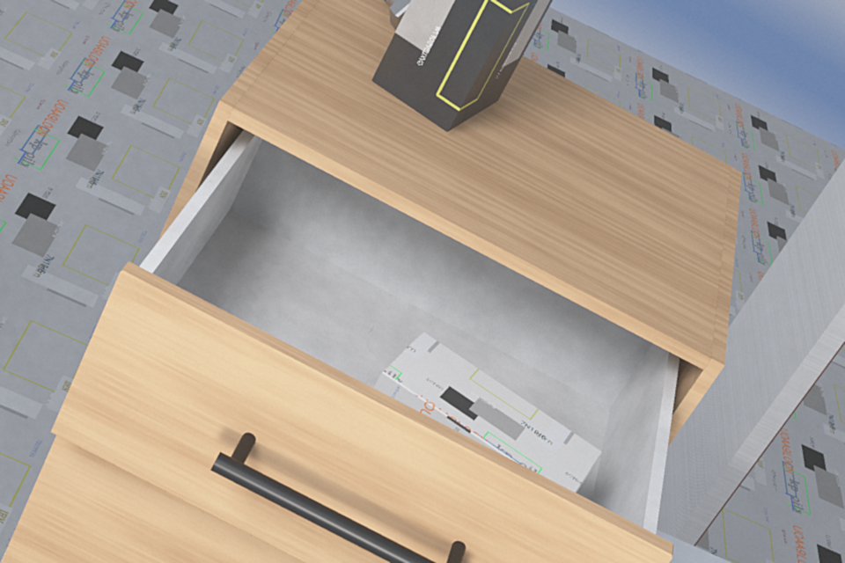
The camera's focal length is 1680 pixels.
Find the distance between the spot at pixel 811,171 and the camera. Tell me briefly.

Somewhere near 556.9 centimeters.

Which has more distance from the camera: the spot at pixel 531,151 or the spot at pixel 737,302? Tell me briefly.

The spot at pixel 737,302 is further away.

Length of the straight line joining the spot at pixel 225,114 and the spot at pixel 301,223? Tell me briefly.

Looks like 16.2 centimeters.

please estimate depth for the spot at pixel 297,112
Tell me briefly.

Maybe 106.3 centimeters.

